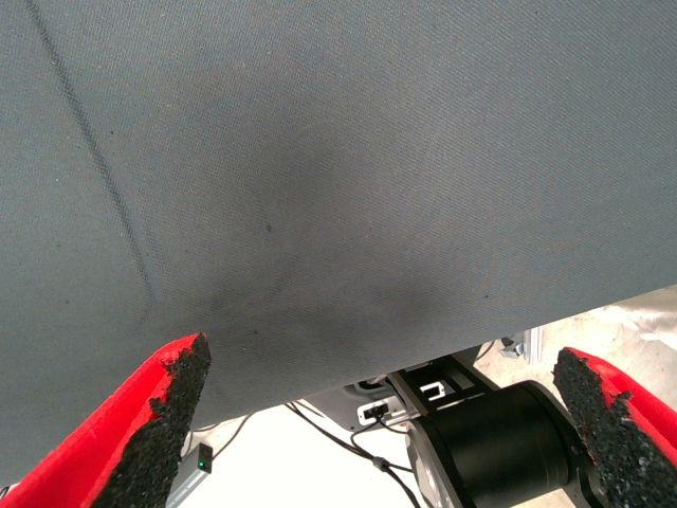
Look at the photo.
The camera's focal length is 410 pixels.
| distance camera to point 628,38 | 0.16 m |
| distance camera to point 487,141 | 0.16 m |
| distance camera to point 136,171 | 0.14 m |
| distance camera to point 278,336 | 0.17 m |
